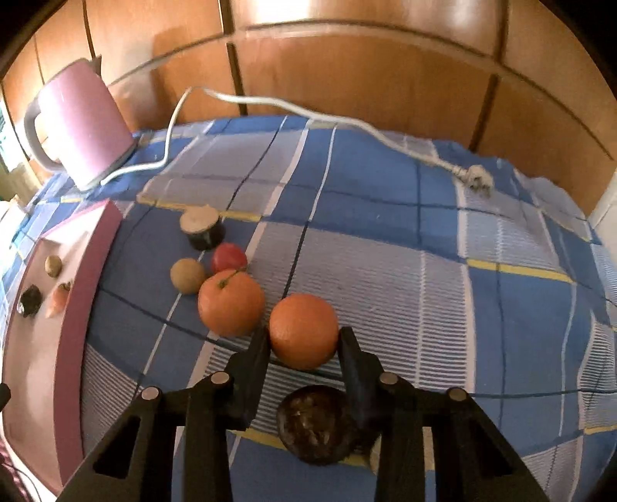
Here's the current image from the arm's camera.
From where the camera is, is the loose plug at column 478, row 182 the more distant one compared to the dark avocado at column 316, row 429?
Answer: yep
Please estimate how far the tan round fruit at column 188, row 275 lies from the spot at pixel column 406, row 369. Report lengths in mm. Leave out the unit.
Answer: 155
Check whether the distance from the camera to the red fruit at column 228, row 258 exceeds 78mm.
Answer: yep
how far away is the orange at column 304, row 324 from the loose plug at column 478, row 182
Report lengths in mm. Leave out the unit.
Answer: 250
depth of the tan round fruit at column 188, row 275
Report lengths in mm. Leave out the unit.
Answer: 149
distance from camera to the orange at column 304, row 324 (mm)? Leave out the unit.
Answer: 103
